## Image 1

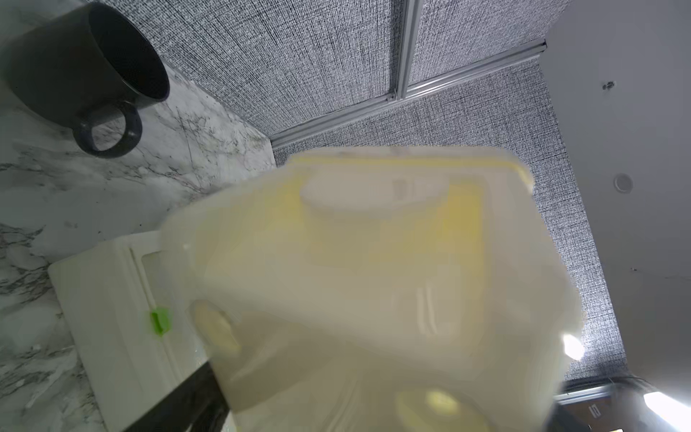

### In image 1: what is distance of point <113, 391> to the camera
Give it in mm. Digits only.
228

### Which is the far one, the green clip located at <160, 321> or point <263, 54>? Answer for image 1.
point <263, 54>

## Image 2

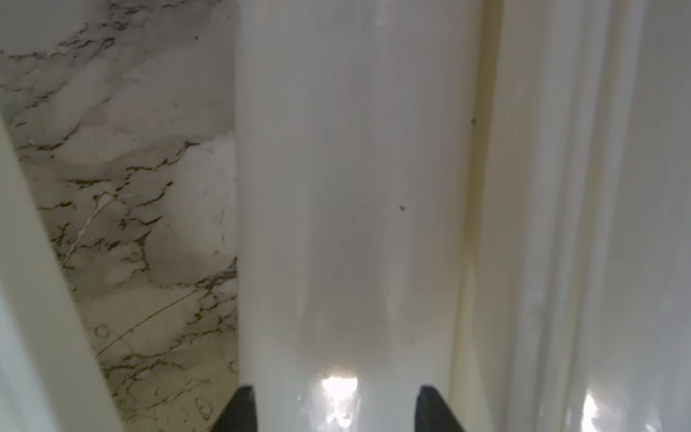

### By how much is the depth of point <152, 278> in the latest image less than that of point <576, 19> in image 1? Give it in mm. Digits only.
504

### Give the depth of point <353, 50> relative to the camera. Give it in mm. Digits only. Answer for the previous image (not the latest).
558

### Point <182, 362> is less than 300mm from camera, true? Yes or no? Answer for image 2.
yes

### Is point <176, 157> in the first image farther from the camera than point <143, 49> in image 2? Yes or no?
yes

